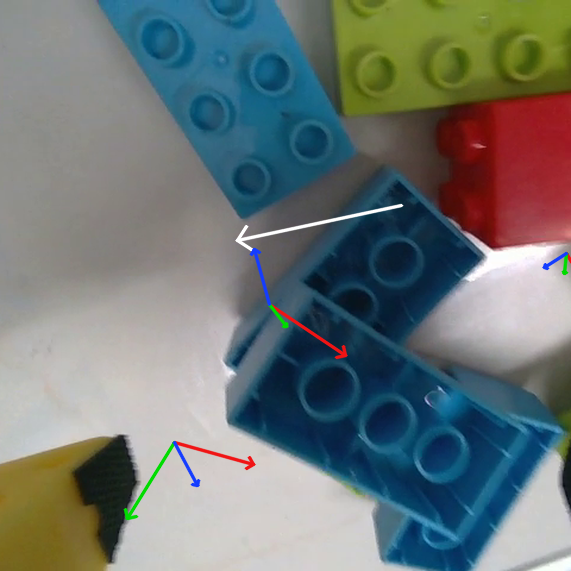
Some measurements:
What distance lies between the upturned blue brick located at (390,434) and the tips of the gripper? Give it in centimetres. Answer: ~1.6 cm
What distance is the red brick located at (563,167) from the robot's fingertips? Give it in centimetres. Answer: ~7.7 cm
